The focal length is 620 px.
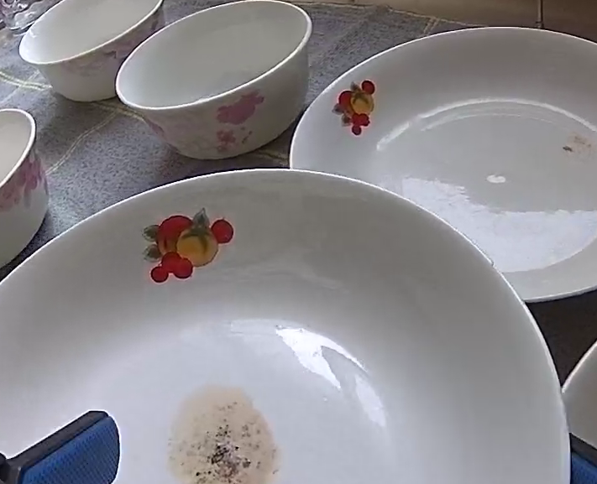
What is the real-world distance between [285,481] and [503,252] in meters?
0.14

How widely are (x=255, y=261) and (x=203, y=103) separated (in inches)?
5.21

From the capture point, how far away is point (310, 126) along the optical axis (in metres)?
0.29

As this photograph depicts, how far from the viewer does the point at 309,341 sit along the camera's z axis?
16.7 cm

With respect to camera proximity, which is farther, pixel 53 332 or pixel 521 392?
pixel 53 332

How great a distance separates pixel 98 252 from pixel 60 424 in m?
0.05

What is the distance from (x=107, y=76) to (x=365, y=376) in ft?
1.02

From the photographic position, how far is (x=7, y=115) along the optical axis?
1.112 feet

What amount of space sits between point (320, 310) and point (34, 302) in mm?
85

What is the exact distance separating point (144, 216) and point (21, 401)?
0.216ft

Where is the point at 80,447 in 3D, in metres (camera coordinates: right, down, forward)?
(-0.043, 0.040, 0.113)

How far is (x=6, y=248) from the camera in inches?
12.11

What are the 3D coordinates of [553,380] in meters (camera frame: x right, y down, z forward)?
(0.050, 0.027, 0.114)

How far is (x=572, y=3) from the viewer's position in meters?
0.38

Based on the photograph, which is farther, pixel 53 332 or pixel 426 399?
pixel 53 332

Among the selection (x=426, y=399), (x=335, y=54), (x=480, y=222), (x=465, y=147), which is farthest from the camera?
(x=335, y=54)

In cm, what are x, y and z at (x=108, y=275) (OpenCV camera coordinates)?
(-5.7, 1.0, 18.1)

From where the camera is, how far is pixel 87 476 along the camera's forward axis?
0.11 meters

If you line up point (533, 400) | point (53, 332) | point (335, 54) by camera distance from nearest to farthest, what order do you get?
point (533, 400) < point (53, 332) < point (335, 54)

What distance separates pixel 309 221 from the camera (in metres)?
0.17

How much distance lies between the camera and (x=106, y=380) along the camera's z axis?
0.17m

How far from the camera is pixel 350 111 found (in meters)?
0.31

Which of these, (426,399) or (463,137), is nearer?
(426,399)
